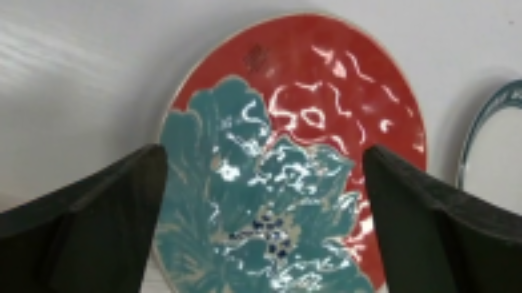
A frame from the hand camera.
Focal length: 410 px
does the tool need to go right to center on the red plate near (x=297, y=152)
yes
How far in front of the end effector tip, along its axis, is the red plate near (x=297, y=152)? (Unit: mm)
69 millimeters
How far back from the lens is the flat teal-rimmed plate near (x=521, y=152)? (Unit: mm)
418 millimeters
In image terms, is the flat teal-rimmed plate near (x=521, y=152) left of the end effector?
no
